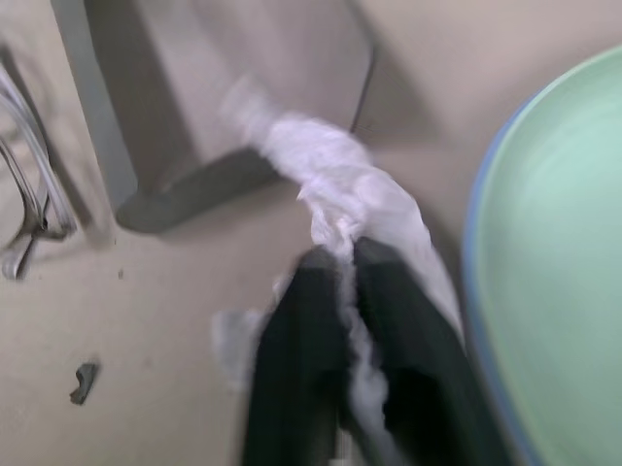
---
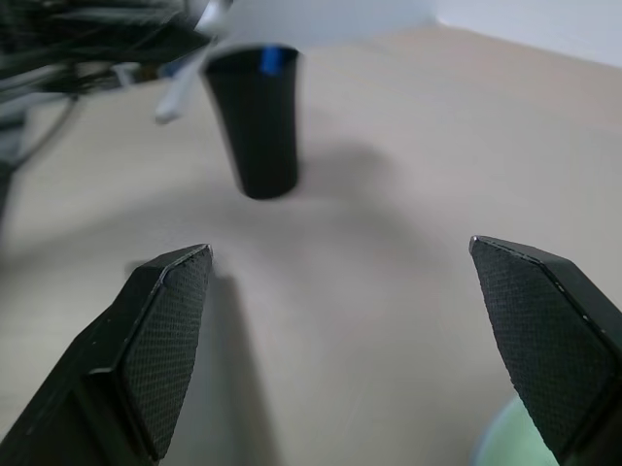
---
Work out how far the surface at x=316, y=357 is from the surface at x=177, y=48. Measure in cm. Roughly 17.8 cm
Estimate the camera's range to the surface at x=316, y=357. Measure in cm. Roughly 22.3 cm
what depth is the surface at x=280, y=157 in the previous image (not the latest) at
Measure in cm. Roughly 11.6 cm
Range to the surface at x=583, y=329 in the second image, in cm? Roughly 6.1 cm
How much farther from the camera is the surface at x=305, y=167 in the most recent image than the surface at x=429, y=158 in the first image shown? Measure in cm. 23.8 cm
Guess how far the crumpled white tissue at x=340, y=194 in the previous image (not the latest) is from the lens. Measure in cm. Roughly 10.2 cm
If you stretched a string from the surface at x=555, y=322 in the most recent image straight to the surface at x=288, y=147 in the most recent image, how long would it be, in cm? Roughly 28.6 cm
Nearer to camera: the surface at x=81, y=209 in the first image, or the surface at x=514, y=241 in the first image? The surface at x=514, y=241 in the first image
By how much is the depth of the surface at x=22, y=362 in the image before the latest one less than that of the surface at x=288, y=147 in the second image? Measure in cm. 19.6 cm
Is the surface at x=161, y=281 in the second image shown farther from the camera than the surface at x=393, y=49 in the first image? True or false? False
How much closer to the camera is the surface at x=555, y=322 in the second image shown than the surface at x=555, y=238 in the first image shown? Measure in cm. 6.6 cm
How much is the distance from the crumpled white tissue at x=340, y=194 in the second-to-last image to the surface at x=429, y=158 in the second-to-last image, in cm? Roughly 6.6 cm
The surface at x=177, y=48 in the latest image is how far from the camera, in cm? Roughly 17.7 cm
